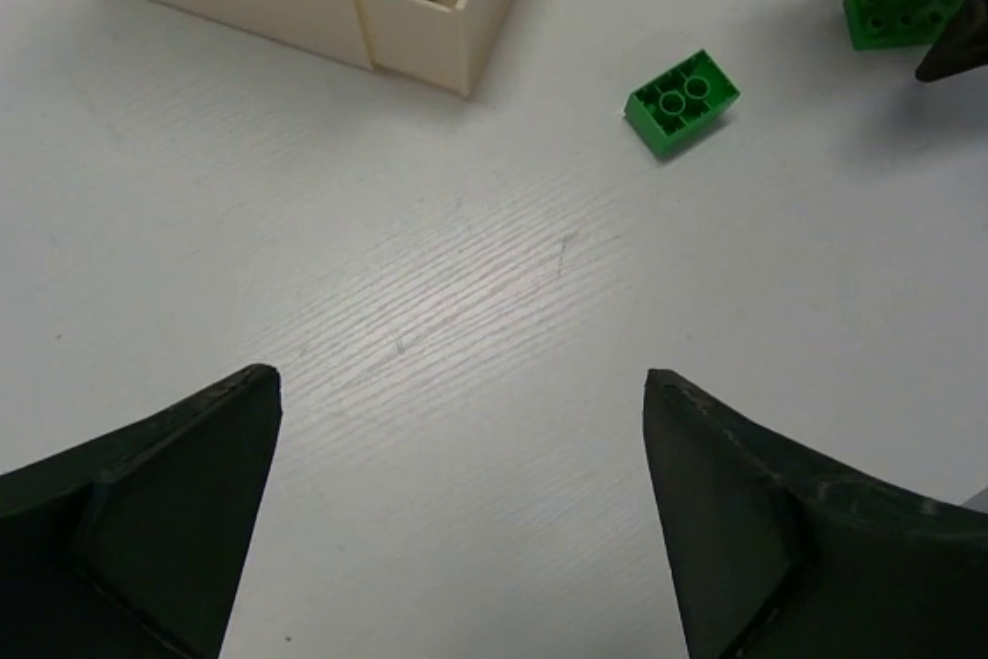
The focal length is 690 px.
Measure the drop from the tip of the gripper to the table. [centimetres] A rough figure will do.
19 cm

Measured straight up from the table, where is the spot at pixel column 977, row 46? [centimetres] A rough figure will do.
5 cm

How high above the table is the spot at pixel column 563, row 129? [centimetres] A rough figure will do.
0 cm

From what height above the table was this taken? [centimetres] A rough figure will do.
34 cm

